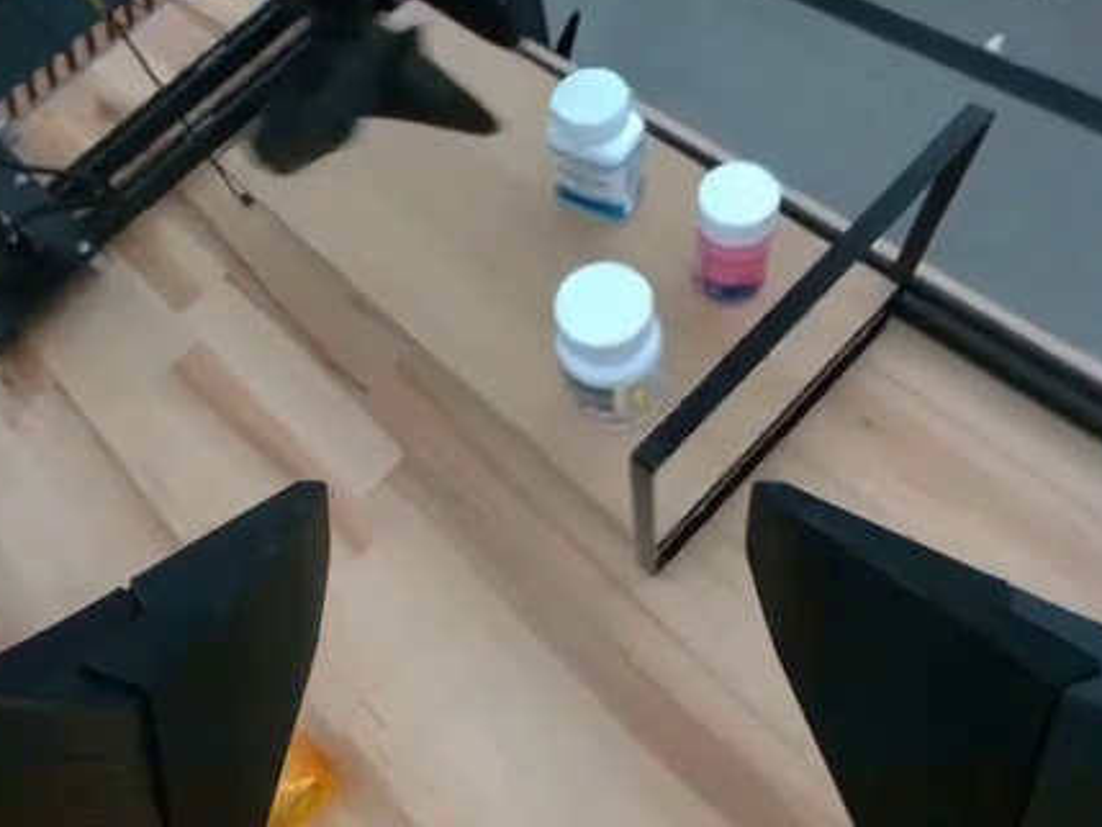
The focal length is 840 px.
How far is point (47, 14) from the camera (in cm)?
165.3
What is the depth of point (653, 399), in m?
0.427
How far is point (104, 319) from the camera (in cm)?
61.3
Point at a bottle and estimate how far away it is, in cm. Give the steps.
Position in the image: (597, 129)
Endpoints: (551, 145), (646, 145)
Size in the image = 646 − 551 = 95 px
Physical size ≈ 5.1 cm
Distance from the camera = focal length × physical size / size in the image = 840 × 5.1 / 95 = 45.1 cm
